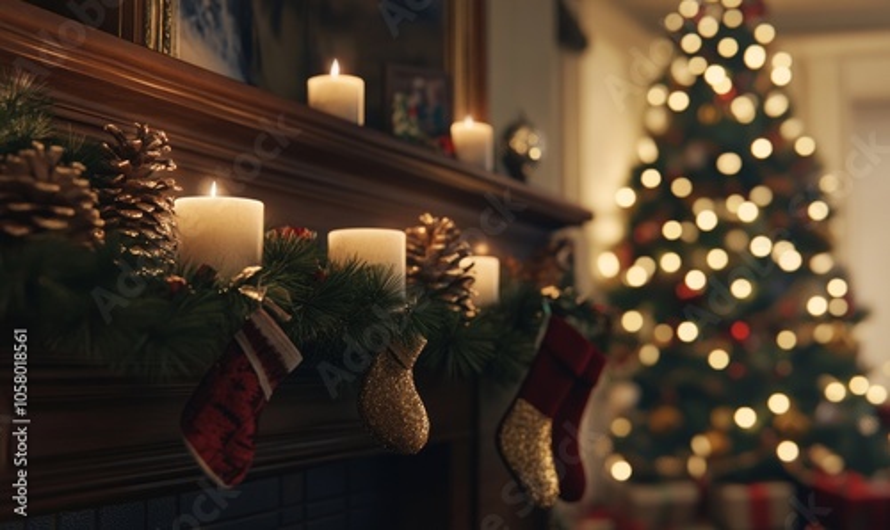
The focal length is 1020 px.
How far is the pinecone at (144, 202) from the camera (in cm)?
113.3
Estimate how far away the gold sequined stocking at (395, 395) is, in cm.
134.2
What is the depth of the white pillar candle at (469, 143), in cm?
219.1
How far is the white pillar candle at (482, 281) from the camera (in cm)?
182.3
